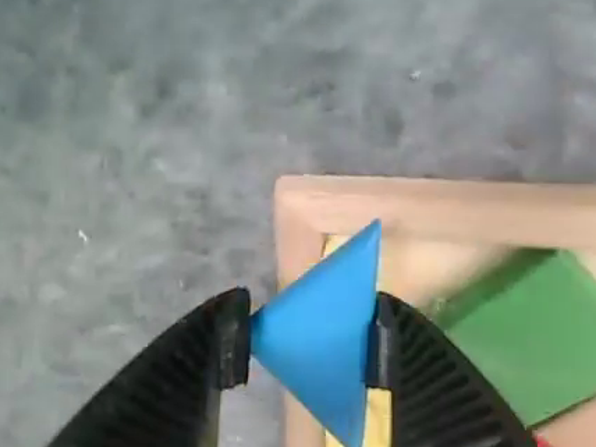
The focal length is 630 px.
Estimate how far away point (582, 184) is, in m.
0.132
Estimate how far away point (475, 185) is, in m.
0.128
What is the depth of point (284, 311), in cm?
11.9
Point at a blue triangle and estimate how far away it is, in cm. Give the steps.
Location: (312, 332)
Opposite edges: (252, 328), (368, 338)
Apparent span = sqrt((368 - 252)**2 + (338 - 328)**2) = 116 px
True span ~ 2.2 cm
Depth = focal length * true span / apparent span = 630 * 2.2 / 116 = 11.9 cm
